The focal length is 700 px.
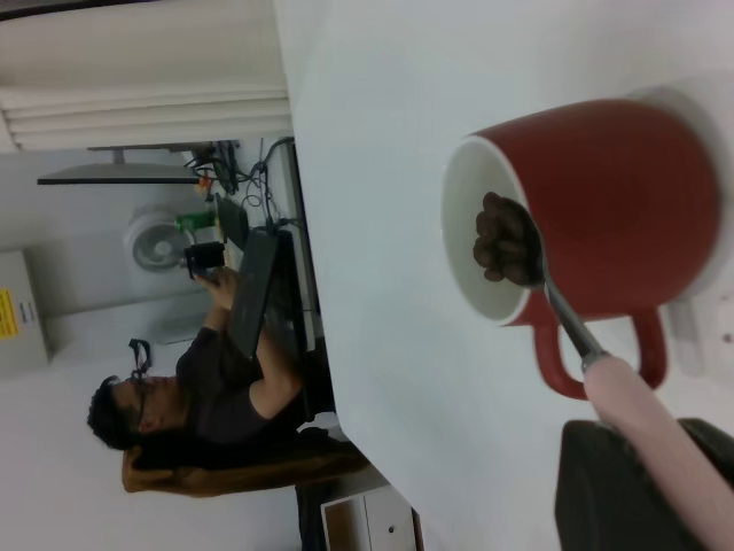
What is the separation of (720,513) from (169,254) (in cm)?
284.0

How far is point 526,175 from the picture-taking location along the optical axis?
9.78 inches

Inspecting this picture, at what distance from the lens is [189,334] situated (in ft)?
9.77

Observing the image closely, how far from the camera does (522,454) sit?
18.51 inches

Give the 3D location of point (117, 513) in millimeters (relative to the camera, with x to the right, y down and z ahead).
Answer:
(-1033, 981, 2985)

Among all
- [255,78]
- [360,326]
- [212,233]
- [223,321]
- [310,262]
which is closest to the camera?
[360,326]

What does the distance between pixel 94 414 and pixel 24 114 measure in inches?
59.93

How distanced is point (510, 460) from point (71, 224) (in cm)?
259.0

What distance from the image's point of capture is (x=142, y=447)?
6.893 ft

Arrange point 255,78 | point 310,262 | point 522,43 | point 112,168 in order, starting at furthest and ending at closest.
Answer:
point 112,168 → point 310,262 → point 255,78 → point 522,43

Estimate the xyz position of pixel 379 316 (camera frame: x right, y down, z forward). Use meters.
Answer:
(0.018, 0.034, 0.699)

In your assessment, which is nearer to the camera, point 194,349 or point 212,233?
point 194,349

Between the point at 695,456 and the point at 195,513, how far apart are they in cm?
326.2

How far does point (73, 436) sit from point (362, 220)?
2572mm

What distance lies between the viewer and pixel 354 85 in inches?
25.05

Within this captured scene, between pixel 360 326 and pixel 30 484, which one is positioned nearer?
pixel 360 326

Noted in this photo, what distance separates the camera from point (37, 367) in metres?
2.77

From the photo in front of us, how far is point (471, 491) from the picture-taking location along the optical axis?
1.851 feet

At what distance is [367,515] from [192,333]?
110.9 centimetres

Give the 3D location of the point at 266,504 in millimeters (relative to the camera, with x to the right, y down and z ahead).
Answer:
(-436, 1023, 3229)

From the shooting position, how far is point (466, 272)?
12.13 inches

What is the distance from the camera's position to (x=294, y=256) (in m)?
1.36

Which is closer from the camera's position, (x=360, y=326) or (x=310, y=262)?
(x=360, y=326)
